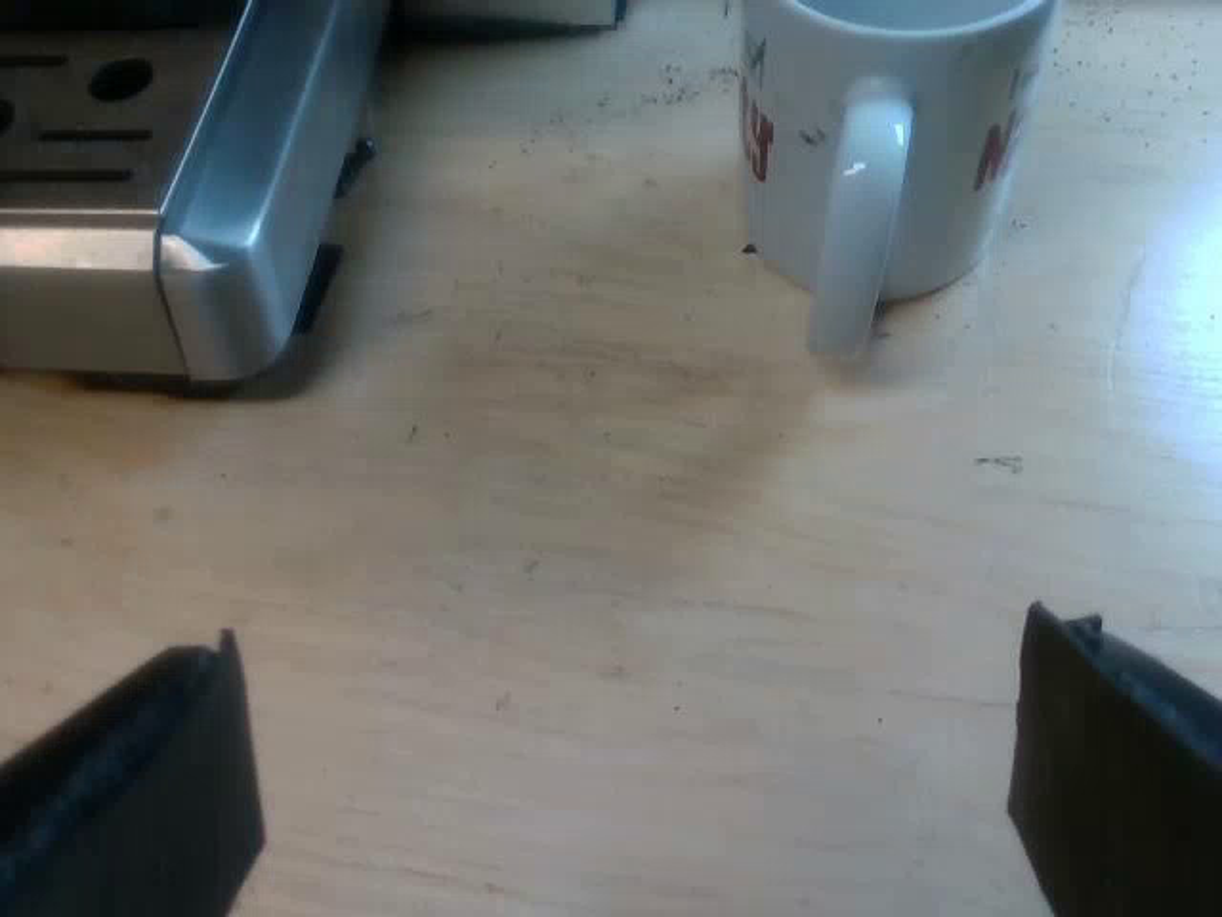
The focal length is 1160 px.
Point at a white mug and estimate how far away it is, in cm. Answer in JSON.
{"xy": [884, 106], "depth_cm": 27.6}
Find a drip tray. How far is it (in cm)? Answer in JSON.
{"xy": [176, 142], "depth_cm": 32.4}
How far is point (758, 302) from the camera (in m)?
0.355
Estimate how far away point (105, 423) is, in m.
0.349
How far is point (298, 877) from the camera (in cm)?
27.3
